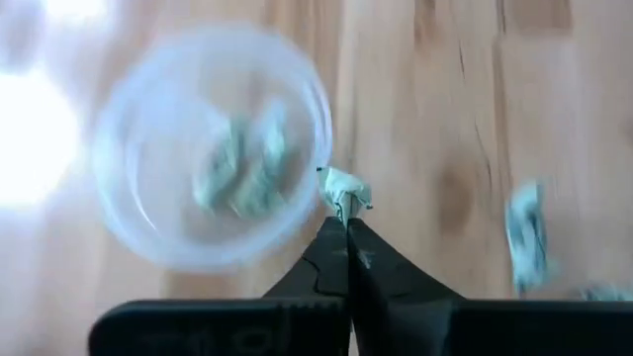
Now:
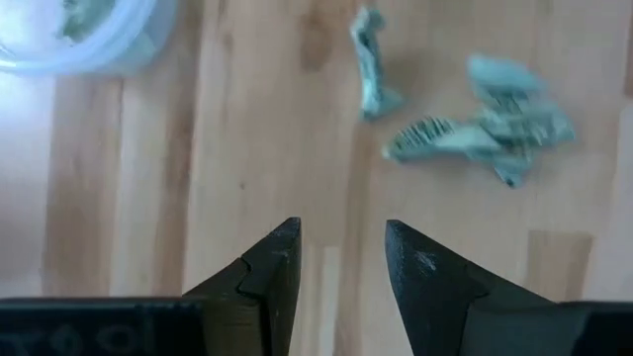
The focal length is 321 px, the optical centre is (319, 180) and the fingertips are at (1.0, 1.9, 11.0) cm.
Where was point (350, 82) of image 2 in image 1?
[497, 247]
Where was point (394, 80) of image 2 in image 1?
[554, 249]
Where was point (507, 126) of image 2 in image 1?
out of view
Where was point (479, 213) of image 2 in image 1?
out of view
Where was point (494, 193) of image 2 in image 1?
out of view
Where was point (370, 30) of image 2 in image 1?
[537, 207]
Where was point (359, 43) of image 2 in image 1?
[524, 220]
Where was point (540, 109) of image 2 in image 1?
out of view
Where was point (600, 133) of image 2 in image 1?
out of view
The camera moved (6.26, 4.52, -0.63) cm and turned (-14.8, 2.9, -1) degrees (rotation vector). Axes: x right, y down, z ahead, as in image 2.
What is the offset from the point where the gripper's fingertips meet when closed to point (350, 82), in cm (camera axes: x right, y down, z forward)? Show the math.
Same point in image 1: (497, 247)
Lens distortion: small
With the camera's turn undone = (497, 247) rotated by (14.8, -2.9, 1) degrees = (472, 165)
Shift in x = 472 - 350 = 122 px
Pixels from centre = 472 - 319 = 153 px
Depth = (focal length × move right - pixels from centre × move ahead) / shift = (321 × 6.26 - 153 × (-0.63)) / 122 = (2009.46 - (-96.39)) / 122 = 2105.85 / 122 = 17.3 cm
Right of the camera = (x - centre x) × depth / focal length = (350 - 319) × 17.3 / 321 = 1.7 cm
Down from the camera = (y - centre y) × depth / focal length = (82 - 180) × 17.3 / 321 = -5.3 cm
From the fingertips = (right, down, depth) - fingertips = (1.7, -5.3, 17.3) - (1.0, 1.9, 11.0) = (0.7, -7.2, 6.3) cm
Between the fingers? no
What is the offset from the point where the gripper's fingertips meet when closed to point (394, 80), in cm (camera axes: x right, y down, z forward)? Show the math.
Same point in image 1: (554, 249)
Lens distortion: small
With the camera's turn undone = (554, 249) rotated by (14.8, -2.9, 1) degrees = (525, 168)
Shift in x = 525 - 394 = 131 px
Pixels from centre = 525 - 319 = 206 px
Depth = (focal length × move right - pixels from centre × move ahead) / shift = (321 × 6.26 - 206 × (-0.63)) / 131 = (2009.46 - (-129.78)) / 131 = 2139.24 / 131 = 16.3 cm
Right of the camera = (x - centre x) × depth / focal length = (394 - 319) × 16.3 / 321 = 3.8 cm
Down from the camera = (y - centre y) × depth / focal length = (80 - 180) × 16.3 / 321 = -5.1 cm
From the fingertips = (right, down, depth) - fingertips = (3.8, -5.1, 16.3) - (1.0, 1.9, 11.0) = (2.8, -7.0, 5.3) cm
Between the fingers? no
